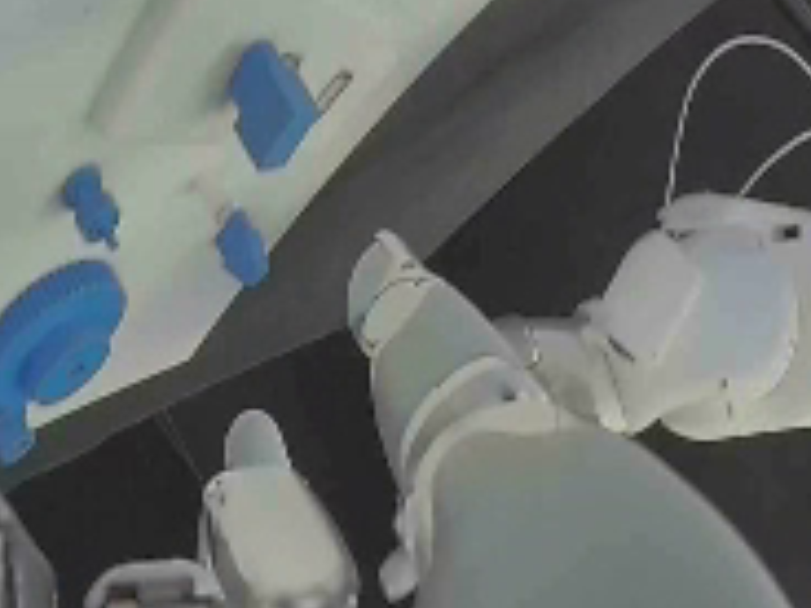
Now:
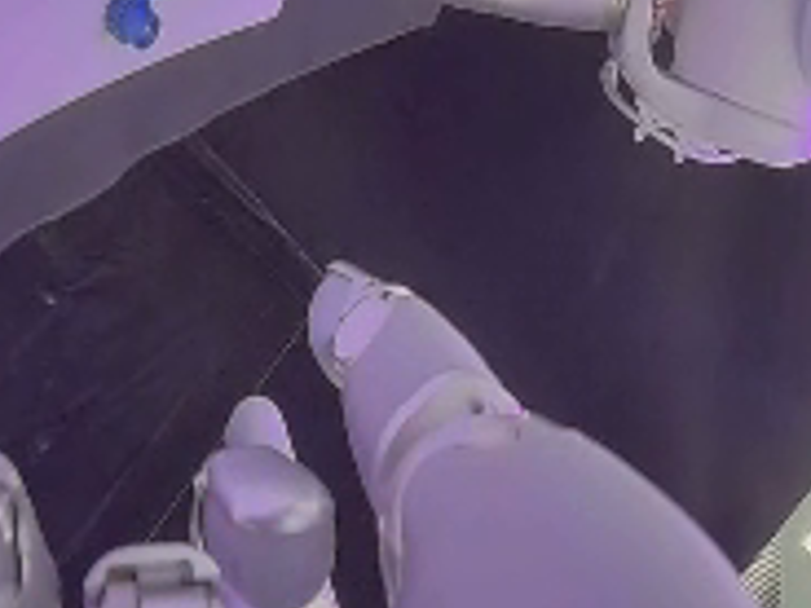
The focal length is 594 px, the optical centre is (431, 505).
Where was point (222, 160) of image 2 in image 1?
hidden
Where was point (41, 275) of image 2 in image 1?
out of view
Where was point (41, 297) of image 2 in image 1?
out of view
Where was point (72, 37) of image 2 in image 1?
out of view
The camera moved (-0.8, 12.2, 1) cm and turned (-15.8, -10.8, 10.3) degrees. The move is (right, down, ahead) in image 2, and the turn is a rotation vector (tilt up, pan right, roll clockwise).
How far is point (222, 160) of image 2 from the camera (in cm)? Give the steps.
Same point in image 1: hidden, so can't triangulate
Estimated depth ≈ 87.6 cm
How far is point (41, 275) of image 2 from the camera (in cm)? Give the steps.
Same point in image 1: out of view, so can't triangulate
Estimated depth ≈ 67.1 cm
